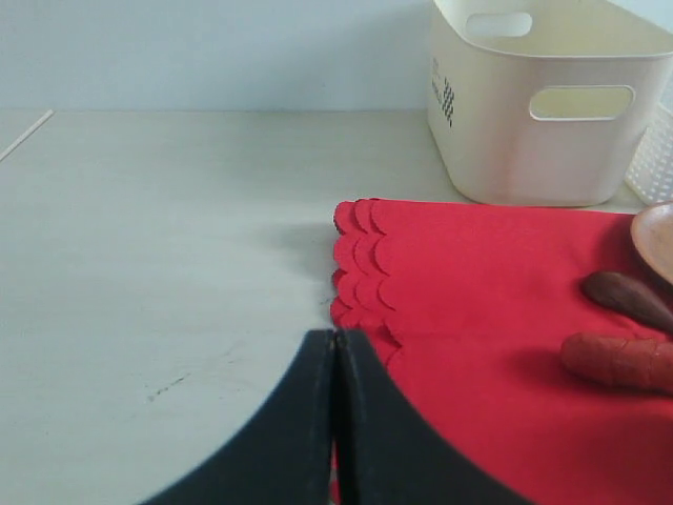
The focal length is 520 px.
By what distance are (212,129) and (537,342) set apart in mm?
440

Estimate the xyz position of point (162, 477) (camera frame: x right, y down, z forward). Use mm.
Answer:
(-91, 131, 275)

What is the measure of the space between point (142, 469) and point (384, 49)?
1.682 feet

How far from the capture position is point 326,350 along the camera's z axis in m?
0.103

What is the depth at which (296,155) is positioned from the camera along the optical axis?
572mm

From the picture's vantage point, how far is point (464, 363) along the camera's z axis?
0.326 metres

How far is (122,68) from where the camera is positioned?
0.638 meters

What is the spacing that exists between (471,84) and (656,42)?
0.164 meters

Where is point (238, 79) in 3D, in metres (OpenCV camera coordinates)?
(-0.120, -0.186, 0.645)

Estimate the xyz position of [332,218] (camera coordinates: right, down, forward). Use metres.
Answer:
(-0.002, -0.010, 0.472)

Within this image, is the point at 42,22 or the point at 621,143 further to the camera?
the point at 42,22

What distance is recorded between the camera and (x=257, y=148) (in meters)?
0.584

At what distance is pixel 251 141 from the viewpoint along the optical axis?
1.964 ft

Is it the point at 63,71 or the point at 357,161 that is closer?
the point at 357,161

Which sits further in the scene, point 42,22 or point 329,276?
point 42,22

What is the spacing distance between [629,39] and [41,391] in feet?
1.818

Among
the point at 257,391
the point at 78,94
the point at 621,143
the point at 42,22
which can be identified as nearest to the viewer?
the point at 257,391

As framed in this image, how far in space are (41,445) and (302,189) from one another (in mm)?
302

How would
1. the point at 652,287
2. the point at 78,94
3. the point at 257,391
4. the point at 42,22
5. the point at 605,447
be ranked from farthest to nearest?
the point at 78,94, the point at 42,22, the point at 652,287, the point at 257,391, the point at 605,447

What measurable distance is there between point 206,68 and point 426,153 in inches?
11.39

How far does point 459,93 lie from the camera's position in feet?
1.519

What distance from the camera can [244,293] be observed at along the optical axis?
0.390 metres

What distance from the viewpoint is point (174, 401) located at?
313mm
